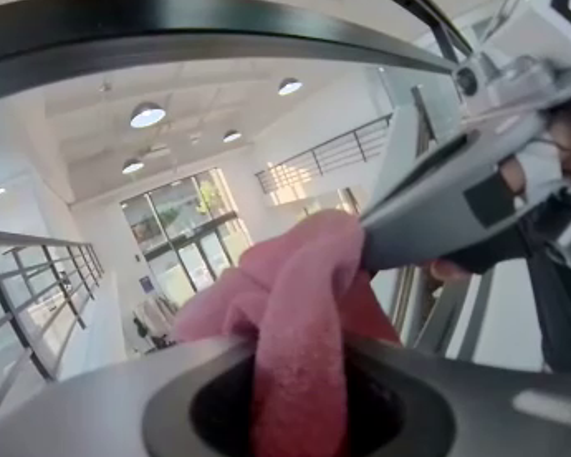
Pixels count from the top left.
Query: The rail seen at (83, 40) — depth?
Result: About 0.07 meters.
Query: What's the spatial distance between the spot at pixel (257, 154) and the rail seen at (83, 40)?
Result: About 7.74 meters.
Query: What's the distance from my viewpoint to the spot at pixel (78, 194)?
Result: About 5.16 meters.
